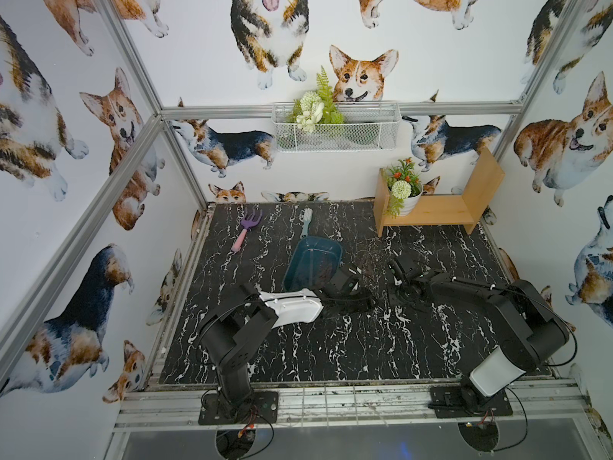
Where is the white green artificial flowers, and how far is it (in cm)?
(311, 108), 81.3 cm
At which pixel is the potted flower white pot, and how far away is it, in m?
(405, 186), 0.954 m
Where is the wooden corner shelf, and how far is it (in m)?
(466, 209), 1.121 m
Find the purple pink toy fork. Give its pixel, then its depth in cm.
(248, 222), 117.7 cm
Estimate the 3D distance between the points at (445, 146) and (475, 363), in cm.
74.9
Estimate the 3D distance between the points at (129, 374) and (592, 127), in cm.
140.1
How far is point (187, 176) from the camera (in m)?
1.11
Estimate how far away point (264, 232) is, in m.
1.14
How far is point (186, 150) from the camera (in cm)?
106.4
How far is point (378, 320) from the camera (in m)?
0.91
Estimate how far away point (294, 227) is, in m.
1.16
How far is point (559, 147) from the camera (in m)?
0.84
